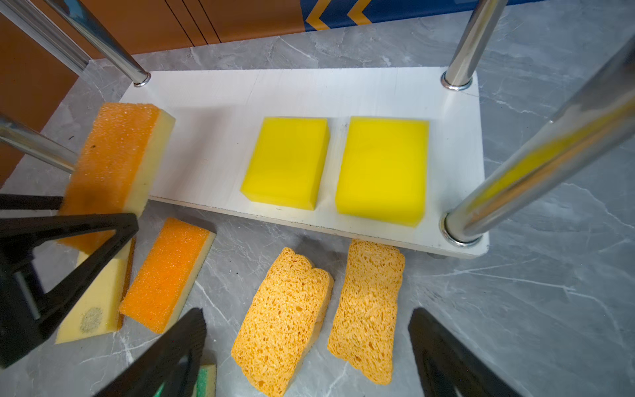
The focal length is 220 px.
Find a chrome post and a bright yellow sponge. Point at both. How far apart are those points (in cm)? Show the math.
Chrome post: at (486, 15), depth: about 18.3 cm
Bright yellow sponge: at (384, 161), depth: about 19.0 cm
Gap in the image plane: about 13.8 cm
Depth gap = 19.0 - 18.3 = 0.7 cm
Distance = sqrt(gap in the image plane^2 + depth gap^2) = sqrt(13.8^2 + 0.7^2) = 13.8 cm
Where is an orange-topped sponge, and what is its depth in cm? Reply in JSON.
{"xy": [157, 294], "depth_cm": 26.3}
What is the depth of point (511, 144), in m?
0.27
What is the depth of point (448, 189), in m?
0.20
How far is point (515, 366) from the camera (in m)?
0.19
